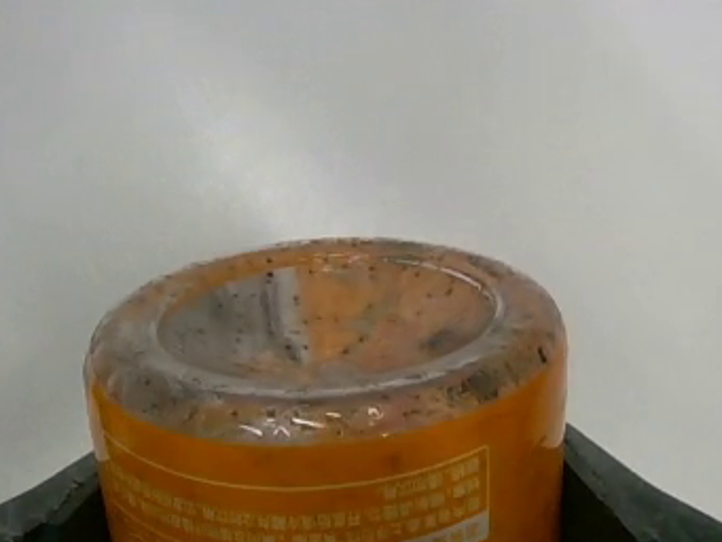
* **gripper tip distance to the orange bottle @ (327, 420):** 6.7 centimeters
